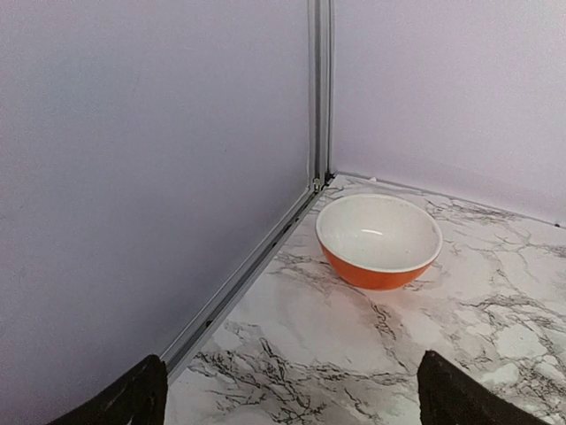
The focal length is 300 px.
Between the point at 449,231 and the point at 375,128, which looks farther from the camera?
the point at 375,128

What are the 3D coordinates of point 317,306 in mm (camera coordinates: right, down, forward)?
(26, 80, 262)

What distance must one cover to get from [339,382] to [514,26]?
0.478 m

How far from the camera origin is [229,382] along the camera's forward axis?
201mm

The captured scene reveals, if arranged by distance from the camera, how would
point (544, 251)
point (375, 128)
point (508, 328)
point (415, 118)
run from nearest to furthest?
point (508, 328) → point (544, 251) → point (415, 118) → point (375, 128)

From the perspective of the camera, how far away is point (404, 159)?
45.8cm

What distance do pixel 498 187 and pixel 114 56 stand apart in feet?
1.693

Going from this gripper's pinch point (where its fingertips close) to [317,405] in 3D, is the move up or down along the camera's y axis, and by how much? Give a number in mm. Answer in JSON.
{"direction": "down", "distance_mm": 80}

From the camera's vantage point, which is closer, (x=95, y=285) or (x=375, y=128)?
(x=95, y=285)

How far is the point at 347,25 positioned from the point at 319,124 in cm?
16.9

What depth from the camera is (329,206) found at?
296mm

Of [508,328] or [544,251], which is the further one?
[544,251]

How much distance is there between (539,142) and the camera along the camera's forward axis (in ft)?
1.082

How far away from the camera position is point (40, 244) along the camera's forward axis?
0.139 m

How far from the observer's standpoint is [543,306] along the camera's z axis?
0.227m

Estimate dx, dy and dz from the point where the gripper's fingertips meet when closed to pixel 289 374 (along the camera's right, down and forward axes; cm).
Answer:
(0.0, 6.6, 11.3)

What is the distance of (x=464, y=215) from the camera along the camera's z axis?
37.1 cm

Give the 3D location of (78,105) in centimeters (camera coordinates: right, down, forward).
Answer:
(-13.0, -7.0, 14.5)

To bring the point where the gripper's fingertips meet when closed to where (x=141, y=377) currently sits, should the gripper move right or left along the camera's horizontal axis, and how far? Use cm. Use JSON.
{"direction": "left", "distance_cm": 4.7}

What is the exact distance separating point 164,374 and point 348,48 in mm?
466

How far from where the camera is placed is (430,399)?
80 millimetres

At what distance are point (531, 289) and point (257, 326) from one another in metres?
0.296

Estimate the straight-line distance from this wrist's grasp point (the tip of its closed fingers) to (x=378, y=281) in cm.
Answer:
15.5

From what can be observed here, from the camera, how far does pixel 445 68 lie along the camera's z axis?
1.160 ft

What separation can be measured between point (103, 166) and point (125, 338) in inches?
5.64

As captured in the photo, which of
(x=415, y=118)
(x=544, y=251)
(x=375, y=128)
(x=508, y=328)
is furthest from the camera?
(x=375, y=128)

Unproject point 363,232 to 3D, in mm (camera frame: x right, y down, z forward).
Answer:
(79, 15, 305)
